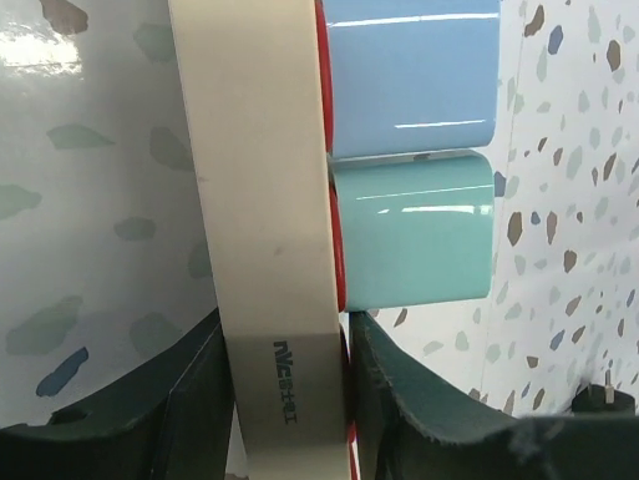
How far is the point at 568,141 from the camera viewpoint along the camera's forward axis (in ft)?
0.912

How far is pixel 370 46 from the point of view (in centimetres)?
11.1

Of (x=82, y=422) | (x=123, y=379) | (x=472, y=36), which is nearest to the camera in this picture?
(x=82, y=422)

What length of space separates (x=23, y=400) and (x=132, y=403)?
0.240 ft

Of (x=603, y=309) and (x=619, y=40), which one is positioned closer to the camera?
(x=619, y=40)

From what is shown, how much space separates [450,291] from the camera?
134mm

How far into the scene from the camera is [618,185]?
1.094 feet

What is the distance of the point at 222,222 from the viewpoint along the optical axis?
0.349 ft

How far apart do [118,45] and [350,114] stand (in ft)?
0.207

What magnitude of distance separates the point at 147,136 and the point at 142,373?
0.069 metres

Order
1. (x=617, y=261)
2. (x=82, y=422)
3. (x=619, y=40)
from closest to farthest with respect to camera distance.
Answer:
(x=82, y=422)
(x=619, y=40)
(x=617, y=261)

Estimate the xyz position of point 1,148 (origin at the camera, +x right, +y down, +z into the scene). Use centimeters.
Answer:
(-7.5, -2.2, 11.4)

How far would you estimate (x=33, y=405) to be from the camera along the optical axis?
131mm

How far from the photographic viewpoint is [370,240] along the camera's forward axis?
0.414ft

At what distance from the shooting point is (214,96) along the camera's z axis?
0.097 meters

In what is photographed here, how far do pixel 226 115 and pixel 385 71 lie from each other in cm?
4.0

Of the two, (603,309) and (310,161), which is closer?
(310,161)

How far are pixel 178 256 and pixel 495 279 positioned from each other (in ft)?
0.589

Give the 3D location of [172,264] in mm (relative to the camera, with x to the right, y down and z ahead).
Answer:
(-44, 8, 147)

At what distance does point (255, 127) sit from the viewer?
100 millimetres

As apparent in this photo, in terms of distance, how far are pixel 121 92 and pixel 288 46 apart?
0.056m

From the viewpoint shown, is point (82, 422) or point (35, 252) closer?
point (82, 422)

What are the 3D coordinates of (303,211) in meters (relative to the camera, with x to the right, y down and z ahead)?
(-0.004, -0.006, 0.107)
